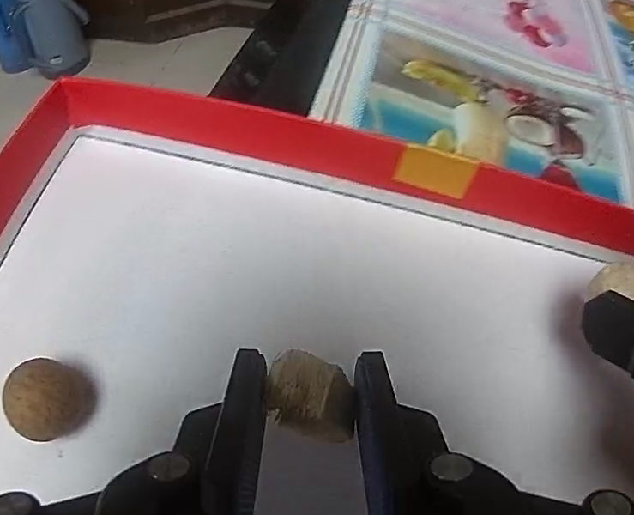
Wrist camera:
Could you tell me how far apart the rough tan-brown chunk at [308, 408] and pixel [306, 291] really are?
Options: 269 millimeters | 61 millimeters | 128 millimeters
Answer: 61 millimeters
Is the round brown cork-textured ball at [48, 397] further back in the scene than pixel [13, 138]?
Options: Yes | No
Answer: No
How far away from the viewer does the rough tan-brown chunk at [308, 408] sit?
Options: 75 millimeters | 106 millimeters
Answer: 106 millimeters
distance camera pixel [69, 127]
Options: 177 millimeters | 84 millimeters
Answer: 177 millimeters
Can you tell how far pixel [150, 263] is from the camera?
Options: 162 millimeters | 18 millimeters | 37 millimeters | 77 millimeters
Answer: 162 millimeters
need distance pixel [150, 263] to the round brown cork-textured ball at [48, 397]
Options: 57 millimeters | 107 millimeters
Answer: 57 millimeters
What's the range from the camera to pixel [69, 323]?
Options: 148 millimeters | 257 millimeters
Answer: 148 millimeters
